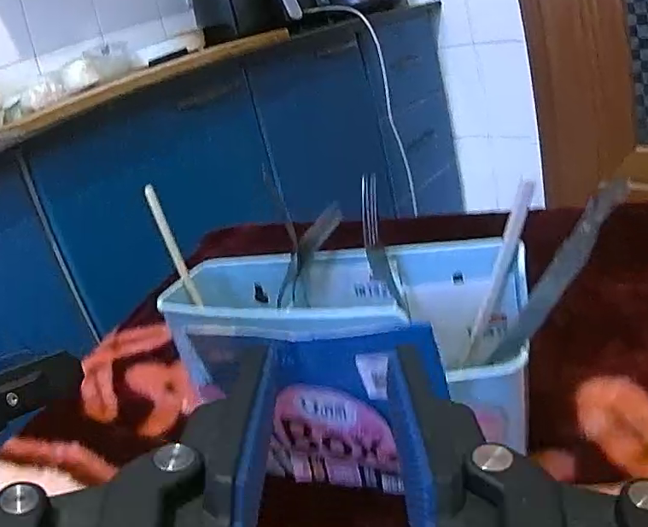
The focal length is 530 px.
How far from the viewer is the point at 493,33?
1.366 meters

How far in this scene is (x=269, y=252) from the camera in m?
0.559

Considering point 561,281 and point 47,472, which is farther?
point 47,472

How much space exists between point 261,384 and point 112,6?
55.28 inches

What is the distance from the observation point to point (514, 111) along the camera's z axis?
145.0 centimetres

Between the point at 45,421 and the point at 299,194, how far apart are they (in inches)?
32.12

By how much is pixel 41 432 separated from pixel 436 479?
15.49 inches

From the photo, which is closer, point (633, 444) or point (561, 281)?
point (561, 281)

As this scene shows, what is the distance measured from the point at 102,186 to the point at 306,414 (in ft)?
2.185

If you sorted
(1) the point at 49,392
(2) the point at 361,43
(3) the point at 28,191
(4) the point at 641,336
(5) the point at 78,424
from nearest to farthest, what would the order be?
1. (1) the point at 49,392
2. (4) the point at 641,336
3. (5) the point at 78,424
4. (3) the point at 28,191
5. (2) the point at 361,43

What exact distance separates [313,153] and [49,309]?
65.1 cm

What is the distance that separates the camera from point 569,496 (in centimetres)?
7.4

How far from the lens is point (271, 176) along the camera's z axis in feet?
3.452

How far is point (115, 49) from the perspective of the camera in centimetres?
110.7

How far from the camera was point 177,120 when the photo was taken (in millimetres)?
862

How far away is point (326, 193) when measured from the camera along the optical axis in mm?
1188

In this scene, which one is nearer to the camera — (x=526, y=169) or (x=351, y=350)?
(x=351, y=350)

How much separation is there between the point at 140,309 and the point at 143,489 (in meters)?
0.471

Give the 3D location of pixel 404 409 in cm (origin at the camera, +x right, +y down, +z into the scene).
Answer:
(1.6, 2.9, 10.0)

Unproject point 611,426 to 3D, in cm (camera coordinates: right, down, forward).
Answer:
(16.7, 9.8, 26.2)

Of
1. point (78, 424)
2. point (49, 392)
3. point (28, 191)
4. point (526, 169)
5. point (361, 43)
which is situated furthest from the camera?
point (526, 169)

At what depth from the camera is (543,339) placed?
0.334m

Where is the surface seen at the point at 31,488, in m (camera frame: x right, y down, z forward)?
(-0.048, 0.038, 0.070)
